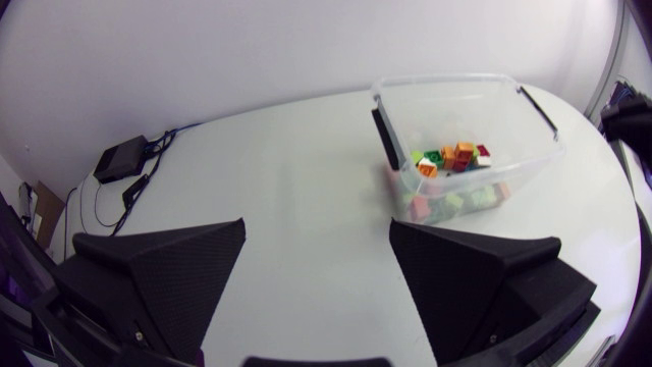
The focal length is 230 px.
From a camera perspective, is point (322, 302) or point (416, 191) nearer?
point (416, 191)

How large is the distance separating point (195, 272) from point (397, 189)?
373mm

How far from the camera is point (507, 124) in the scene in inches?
13.16

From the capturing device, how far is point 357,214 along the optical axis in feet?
1.246

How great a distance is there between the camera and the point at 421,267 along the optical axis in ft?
0.264

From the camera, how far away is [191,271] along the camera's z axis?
0.066 meters

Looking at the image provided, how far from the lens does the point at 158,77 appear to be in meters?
0.478

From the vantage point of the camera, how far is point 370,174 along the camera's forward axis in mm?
424

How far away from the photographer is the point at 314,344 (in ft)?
0.856

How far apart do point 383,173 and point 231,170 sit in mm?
318

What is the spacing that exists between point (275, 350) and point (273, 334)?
0.026 meters

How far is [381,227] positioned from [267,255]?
0.194 metres

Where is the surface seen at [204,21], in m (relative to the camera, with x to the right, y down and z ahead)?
(-0.249, -0.321, 0.396)

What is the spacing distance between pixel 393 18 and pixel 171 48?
53.4 centimetres

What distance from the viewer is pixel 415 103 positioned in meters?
0.328

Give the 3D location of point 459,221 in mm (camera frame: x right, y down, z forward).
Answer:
(247, 95, 335)

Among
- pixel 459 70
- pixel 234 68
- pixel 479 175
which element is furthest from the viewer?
pixel 459 70

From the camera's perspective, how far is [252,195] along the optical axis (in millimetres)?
436

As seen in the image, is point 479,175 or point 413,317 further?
point 413,317

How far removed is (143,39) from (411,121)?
2.056 ft

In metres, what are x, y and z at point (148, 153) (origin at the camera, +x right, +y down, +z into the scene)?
(-0.507, -0.039, 0.562)

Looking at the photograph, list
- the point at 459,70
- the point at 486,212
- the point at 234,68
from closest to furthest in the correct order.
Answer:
1. the point at 486,212
2. the point at 234,68
3. the point at 459,70
